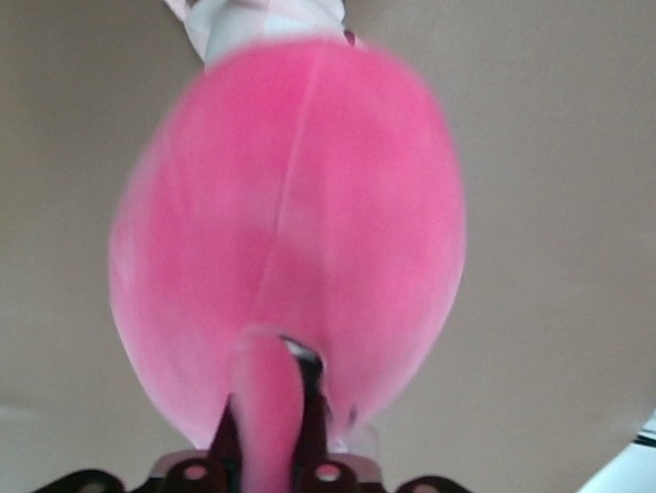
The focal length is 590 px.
direct distance the surface at x=164, y=372–the surface at x=368, y=487 (meters) = 0.07
direct distance the surface at x=488, y=484–the surface at x=291, y=320 (meters) = 0.78
direct distance the surface at x=315, y=269–the surface at x=309, y=407 (meters) = 0.04
the surface at x=587, y=34 distance from lens (meters) = 0.44
the surface at x=315, y=269 camera depth (meters) = 0.16
the surface at x=488, y=484 z-depth (meters) = 0.83
extra depth of the surface at x=164, y=372 over the surface at x=309, y=407 (meters) = 0.02
depth to the surface at x=291, y=320 (meters) = 0.16
